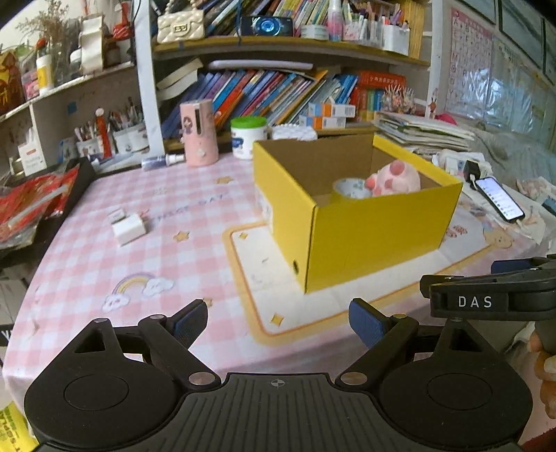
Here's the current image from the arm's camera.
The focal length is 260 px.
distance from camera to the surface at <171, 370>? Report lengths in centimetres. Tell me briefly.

About 6.3 cm.

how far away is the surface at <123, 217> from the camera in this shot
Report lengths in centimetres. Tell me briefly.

Somewhere near 38.0 cm.

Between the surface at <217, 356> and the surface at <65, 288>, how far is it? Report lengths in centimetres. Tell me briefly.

~26.9 cm

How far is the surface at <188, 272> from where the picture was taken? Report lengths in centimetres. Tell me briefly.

The depth is 32.7 cm.

